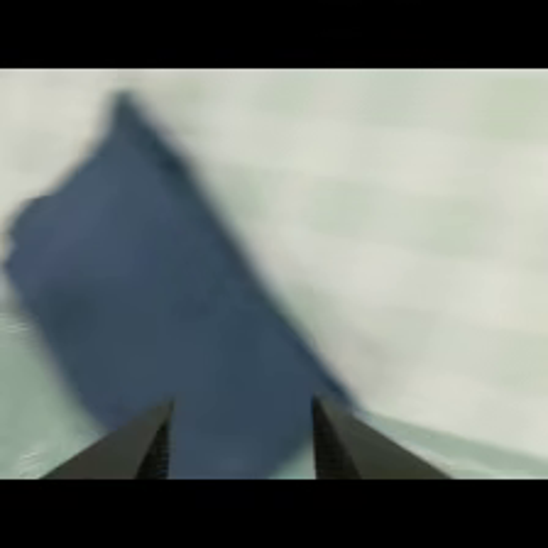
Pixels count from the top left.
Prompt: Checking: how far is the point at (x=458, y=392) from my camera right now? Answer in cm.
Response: 37.8 centimetres.

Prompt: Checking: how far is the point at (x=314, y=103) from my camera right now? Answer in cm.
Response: 41.0 centimetres.

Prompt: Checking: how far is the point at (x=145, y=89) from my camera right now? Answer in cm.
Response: 48.1 centimetres.

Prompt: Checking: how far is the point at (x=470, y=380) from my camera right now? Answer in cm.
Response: 37.4 centimetres.

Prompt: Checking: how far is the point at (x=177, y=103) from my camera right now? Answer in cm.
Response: 46.7 centimetres.

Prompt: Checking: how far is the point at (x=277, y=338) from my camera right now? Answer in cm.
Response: 42.6 centimetres.

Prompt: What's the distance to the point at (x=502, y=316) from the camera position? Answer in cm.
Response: It's 36.2 centimetres away.

